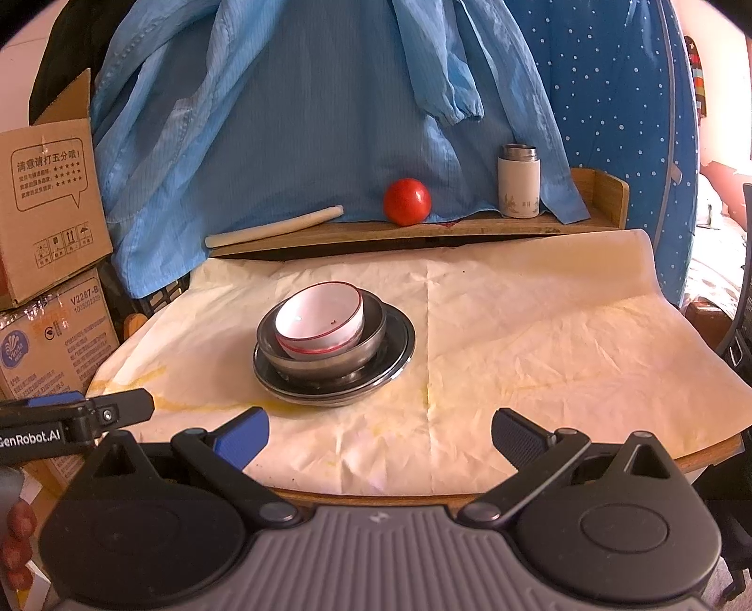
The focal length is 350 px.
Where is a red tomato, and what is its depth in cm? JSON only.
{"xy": [408, 198], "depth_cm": 47.9}
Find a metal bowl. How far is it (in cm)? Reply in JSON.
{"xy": [330, 368], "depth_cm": 30.0}
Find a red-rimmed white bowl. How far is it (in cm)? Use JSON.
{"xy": [322, 319], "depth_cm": 33.4}
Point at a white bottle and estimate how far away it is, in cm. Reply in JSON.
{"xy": [518, 162], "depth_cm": 44.6}
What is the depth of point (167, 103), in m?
0.333
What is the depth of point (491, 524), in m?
0.051
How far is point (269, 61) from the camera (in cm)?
41.4
